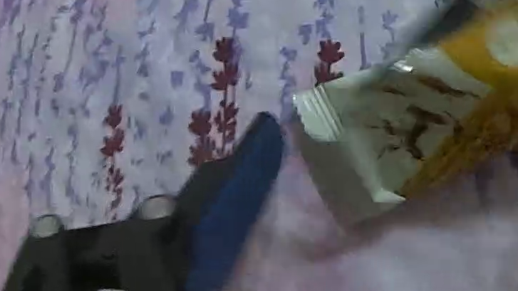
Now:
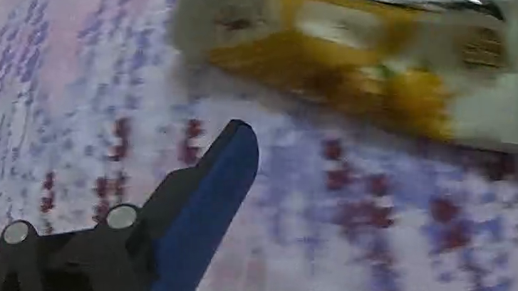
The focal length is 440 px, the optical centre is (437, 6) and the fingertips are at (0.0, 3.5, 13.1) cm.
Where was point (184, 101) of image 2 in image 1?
[316, 20]
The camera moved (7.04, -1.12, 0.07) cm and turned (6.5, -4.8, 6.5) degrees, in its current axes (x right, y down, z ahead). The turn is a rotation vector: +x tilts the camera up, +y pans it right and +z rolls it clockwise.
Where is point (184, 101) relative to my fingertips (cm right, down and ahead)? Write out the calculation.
In image 1: (316, 20)
Lens distortion: too large to triangulate
Estimated depth: about 15.0 cm
Right of the camera: about -10.0 cm
Down from the camera: about 3.7 cm
Offset = (right, down, depth) - fingertips = (-10.0, 3.7, 15.0) - (0.0, 3.5, 13.1) = (-10.0, 0.2, 1.9) cm
Is that point where the fingertips would close? no
